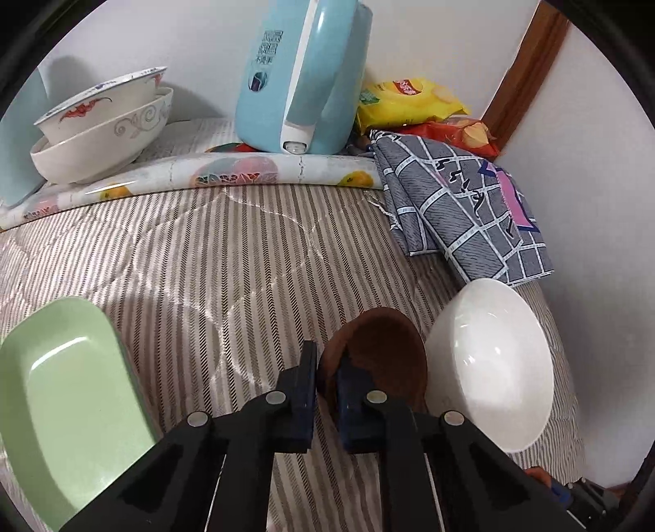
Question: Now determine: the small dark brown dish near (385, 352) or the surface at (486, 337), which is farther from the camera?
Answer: the surface at (486, 337)

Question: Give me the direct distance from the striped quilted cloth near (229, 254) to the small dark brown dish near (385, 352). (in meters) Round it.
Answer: about 0.13 meters

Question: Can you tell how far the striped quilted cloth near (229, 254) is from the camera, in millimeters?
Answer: about 182 millimeters

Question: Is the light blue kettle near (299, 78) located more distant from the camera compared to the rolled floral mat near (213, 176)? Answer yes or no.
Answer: no

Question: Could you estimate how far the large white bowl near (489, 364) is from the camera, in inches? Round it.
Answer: about 7 inches

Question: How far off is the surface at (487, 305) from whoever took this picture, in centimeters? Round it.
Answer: about 16 centimeters

